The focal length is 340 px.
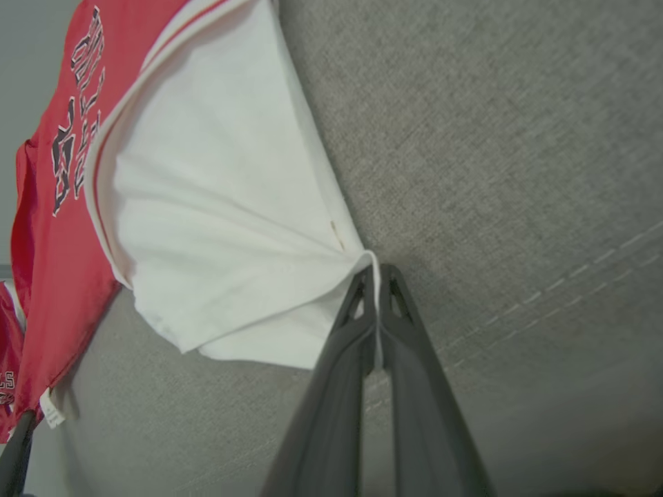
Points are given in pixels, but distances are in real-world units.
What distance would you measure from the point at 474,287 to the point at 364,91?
62 millimetres

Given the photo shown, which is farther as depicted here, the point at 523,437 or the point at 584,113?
the point at 523,437

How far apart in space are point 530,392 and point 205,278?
115 mm

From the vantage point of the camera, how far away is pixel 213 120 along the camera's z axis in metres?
0.121

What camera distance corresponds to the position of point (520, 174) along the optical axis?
7.5 cm

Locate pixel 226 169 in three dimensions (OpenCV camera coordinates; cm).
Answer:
(-3.6, -2.7, 12.1)

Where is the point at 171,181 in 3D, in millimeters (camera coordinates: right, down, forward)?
(-59, -25, 132)

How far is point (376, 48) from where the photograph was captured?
0.091 meters

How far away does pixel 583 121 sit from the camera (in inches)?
2.57

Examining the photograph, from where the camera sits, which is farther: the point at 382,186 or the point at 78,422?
the point at 78,422

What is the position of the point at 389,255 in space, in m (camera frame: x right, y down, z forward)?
(0.017, 0.002, 0.098)

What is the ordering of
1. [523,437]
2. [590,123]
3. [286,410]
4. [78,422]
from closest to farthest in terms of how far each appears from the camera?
[590,123], [523,437], [286,410], [78,422]

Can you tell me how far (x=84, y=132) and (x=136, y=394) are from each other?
0.565 feet

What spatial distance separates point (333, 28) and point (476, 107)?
0.050m

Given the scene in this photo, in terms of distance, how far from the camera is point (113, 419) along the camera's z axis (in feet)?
0.818

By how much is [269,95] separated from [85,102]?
0.203 m

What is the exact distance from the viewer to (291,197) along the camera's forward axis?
0.359 feet

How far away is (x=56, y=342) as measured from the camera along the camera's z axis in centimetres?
27.0

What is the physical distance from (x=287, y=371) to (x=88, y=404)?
24.0 cm

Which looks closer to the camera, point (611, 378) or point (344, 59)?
point (611, 378)

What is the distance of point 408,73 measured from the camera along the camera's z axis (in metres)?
0.086

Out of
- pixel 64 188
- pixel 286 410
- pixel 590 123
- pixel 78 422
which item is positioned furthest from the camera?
pixel 78 422

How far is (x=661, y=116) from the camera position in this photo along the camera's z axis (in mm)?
58
